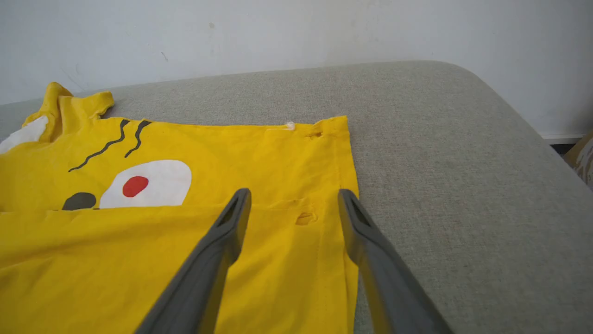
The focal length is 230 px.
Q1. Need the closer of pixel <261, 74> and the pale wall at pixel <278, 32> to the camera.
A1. pixel <261, 74>

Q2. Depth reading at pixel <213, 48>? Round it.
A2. 47 cm

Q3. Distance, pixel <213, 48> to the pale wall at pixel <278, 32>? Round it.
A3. 14 cm

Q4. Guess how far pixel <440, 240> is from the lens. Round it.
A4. 16 cm

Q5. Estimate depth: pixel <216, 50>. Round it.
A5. 47 cm

